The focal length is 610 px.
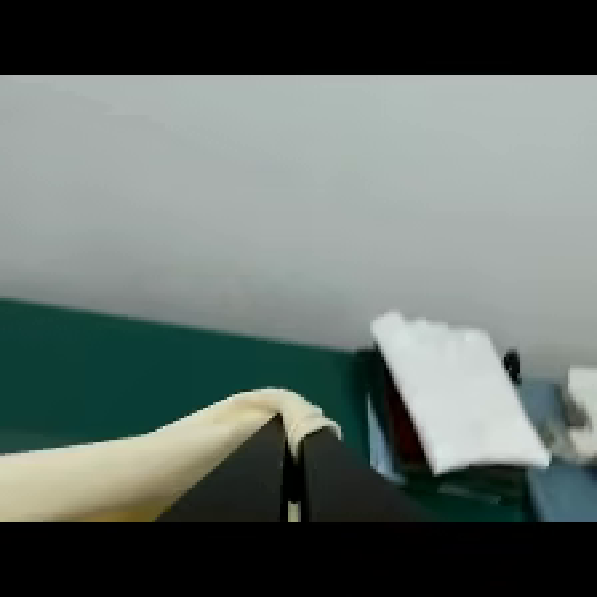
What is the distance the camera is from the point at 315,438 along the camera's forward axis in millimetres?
144

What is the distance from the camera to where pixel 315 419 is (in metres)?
0.16

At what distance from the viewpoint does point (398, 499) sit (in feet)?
0.37

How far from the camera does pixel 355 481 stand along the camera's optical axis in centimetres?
12.0

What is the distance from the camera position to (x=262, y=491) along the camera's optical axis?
0.12m

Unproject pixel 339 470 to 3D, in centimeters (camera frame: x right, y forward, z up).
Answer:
(1.7, 12.5, -2.8)

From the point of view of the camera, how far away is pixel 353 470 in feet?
0.41

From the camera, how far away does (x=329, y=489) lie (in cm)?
12.0

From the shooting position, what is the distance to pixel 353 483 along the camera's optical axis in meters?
0.12

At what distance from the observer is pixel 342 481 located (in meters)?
0.12

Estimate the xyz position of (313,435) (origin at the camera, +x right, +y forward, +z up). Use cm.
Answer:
(1.3, 14.6, -2.5)
